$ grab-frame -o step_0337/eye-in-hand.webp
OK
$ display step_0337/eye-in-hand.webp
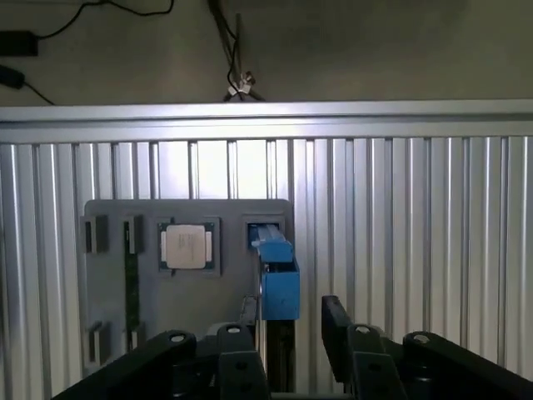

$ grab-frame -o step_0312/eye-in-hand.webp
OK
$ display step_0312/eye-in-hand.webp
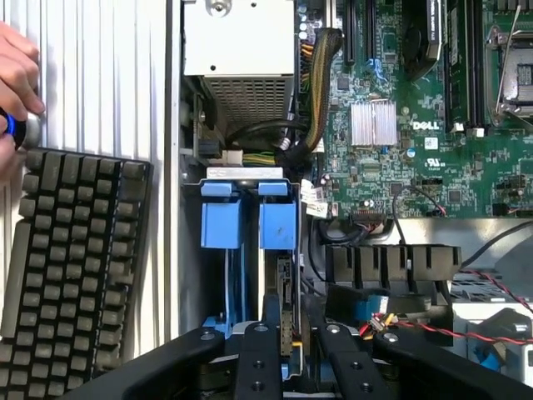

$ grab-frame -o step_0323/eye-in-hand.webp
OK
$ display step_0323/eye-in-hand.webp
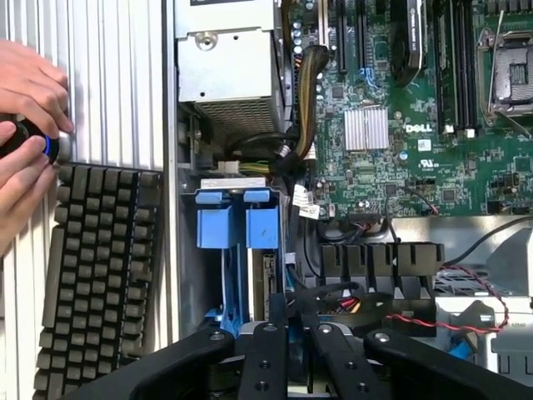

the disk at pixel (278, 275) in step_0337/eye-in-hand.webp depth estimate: 6.8 inches.
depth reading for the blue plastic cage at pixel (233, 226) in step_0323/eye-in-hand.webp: 9.3 inches.
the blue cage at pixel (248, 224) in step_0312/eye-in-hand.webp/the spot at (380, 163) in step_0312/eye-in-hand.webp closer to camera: The blue cage at pixel (248, 224) in step_0312/eye-in-hand.webp.
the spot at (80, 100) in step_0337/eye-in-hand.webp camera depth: 44.7 inches.
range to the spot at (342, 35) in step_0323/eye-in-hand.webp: 13.7 inches.
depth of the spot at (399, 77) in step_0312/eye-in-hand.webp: 13.0 inches.
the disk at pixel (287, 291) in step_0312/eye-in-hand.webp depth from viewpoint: 7.7 inches.
